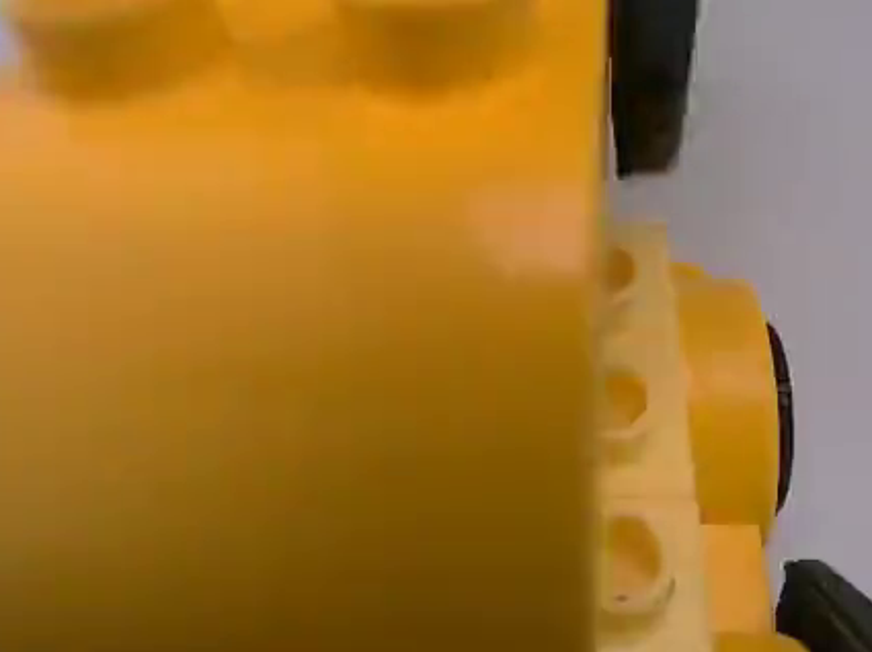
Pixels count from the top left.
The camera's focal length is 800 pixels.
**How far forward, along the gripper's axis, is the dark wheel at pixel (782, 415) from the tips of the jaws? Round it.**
0.01 m

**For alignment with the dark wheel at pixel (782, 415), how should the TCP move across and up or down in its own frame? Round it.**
0.03 m to the right and 0.02 m up

